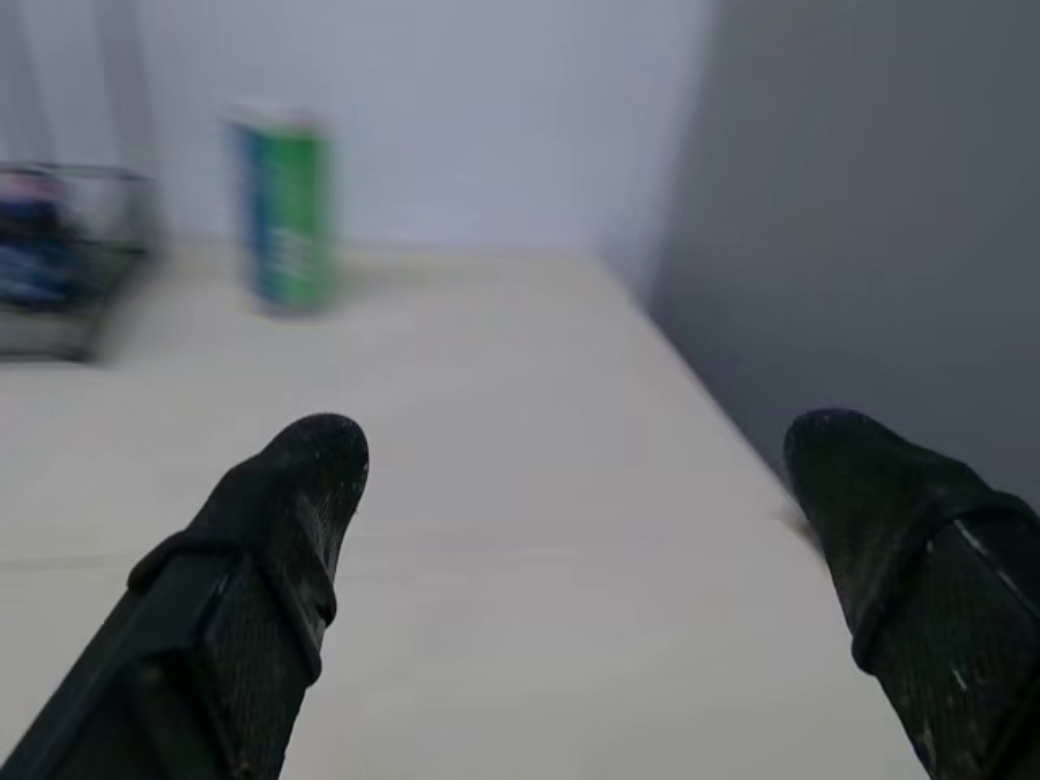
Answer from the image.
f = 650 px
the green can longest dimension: 0.132 meters.
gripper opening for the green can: 0.058 meters.
